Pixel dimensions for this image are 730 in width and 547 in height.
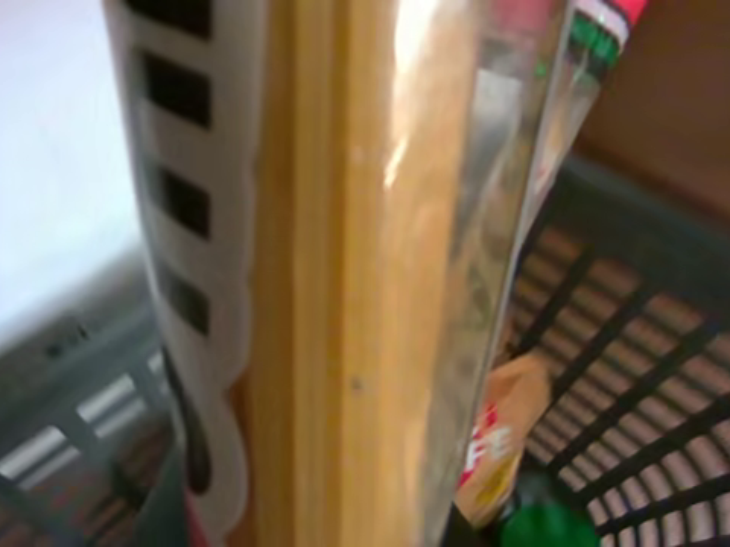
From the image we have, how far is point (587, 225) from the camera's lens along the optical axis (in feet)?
0.966

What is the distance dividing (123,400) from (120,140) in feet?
0.488

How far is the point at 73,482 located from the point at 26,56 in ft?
0.678

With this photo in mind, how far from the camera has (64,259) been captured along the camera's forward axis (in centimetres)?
29.5

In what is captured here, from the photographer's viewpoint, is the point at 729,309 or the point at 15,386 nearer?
the point at 15,386

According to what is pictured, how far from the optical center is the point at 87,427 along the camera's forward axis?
221mm

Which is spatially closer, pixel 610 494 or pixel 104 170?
pixel 104 170

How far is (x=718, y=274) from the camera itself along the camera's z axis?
0.856 ft

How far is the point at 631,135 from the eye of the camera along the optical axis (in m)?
0.773

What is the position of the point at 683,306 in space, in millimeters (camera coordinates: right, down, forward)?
(172, 18, 279)

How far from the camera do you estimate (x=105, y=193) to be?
289 mm

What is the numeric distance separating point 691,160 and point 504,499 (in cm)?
62.5

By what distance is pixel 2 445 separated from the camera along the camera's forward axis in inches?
7.40

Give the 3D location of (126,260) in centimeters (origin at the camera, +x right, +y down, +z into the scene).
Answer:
(-16.6, -0.9, 33.2)

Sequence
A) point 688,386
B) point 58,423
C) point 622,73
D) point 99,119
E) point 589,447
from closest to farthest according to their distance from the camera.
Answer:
point 58,423
point 99,119
point 688,386
point 589,447
point 622,73

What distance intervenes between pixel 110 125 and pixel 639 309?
32.0cm

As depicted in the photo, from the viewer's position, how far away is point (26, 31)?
8.36 inches

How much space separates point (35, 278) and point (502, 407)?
0.293m

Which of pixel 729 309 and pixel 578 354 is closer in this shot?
pixel 729 309

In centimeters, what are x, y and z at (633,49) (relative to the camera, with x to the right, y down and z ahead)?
(37.3, -31.3, 71.3)

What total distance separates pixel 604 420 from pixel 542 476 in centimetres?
10.1

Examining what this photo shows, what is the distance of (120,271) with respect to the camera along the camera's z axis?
33.3 centimetres

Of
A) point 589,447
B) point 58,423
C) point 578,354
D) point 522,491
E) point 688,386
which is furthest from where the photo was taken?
point 522,491
